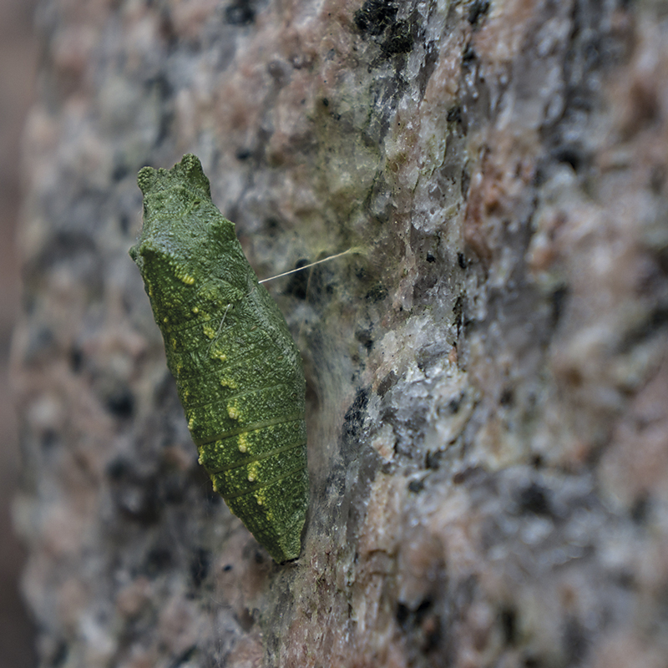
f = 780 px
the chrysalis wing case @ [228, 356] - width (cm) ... 1
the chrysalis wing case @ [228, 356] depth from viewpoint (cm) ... 6
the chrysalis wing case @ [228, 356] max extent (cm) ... 3
